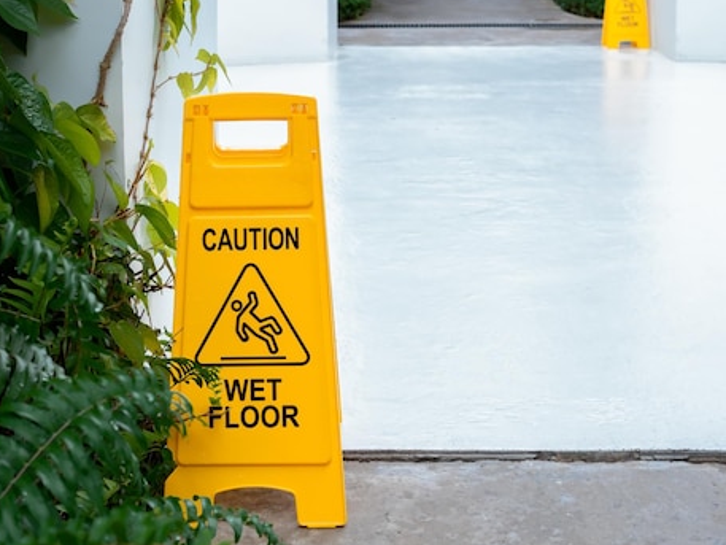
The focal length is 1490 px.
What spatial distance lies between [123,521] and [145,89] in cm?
195

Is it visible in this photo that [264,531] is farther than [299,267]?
No

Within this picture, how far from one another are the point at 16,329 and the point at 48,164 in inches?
24.7

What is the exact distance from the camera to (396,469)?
312cm

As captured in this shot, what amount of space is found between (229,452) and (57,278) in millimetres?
761

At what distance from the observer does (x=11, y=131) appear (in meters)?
2.67

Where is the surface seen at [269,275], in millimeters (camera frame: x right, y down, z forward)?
(-181, 6, 2869)

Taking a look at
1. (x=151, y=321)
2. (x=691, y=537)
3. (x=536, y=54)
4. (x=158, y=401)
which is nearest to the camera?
(x=158, y=401)

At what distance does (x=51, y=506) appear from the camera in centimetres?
166

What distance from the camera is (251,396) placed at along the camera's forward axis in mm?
2870

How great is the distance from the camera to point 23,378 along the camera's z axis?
2043 millimetres

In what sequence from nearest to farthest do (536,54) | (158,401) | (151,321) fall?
(158,401) < (151,321) < (536,54)

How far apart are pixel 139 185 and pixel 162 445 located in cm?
63

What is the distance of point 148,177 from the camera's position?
10.6ft

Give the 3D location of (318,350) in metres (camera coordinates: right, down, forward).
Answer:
(-0.09, 0.15, 2.87)

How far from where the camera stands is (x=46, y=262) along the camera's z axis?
1.92 meters

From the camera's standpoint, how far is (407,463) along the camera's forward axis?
3.16m

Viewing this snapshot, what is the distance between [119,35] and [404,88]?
6.62 m

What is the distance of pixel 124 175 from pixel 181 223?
28 centimetres

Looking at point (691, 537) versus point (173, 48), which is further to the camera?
point (173, 48)

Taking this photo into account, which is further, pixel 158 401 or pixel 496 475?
pixel 496 475

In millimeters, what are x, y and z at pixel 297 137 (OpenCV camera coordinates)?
(-124, -256, 2824)

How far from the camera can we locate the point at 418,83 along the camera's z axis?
32.0ft
